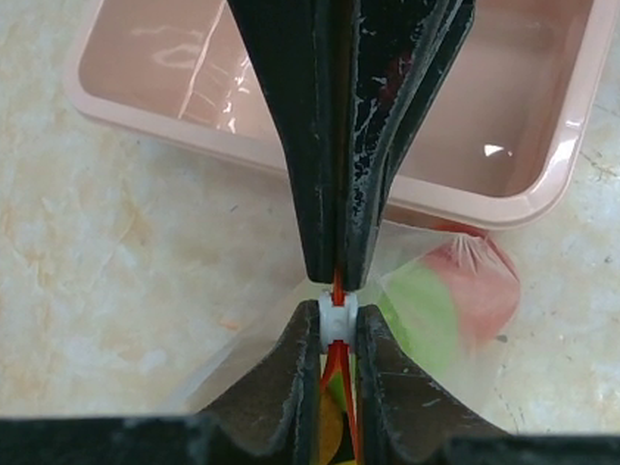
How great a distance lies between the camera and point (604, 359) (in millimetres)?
357

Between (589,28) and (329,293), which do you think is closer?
(329,293)

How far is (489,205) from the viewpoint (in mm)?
253

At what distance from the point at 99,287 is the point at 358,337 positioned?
393 millimetres

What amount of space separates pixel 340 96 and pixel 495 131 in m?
0.328

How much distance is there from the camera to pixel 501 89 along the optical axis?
413mm

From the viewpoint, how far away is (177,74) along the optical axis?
43.7 cm

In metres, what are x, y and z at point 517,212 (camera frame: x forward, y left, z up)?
(0.251, -0.092, 0.009)

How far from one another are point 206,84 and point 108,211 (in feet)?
0.441

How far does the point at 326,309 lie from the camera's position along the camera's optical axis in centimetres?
13.6

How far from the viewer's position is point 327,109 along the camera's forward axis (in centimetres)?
10.9

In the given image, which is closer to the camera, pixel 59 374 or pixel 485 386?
pixel 485 386

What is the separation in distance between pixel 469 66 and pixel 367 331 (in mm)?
347

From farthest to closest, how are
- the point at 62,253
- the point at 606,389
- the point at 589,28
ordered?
the point at 62,253, the point at 606,389, the point at 589,28

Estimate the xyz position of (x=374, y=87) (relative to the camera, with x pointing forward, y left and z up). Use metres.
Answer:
(0.102, -0.012, 0.026)

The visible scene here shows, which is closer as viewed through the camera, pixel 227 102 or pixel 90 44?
pixel 90 44

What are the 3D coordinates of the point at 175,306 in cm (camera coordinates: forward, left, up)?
(45.3, 10.4, -5.8)

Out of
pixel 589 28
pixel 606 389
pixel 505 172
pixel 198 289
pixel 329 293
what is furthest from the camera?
pixel 198 289

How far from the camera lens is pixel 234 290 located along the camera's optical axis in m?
0.442

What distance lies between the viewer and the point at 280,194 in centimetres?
44.8

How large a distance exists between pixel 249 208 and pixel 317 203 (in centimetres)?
33.5

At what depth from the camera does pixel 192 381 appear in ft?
1.429

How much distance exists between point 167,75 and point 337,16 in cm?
35.5
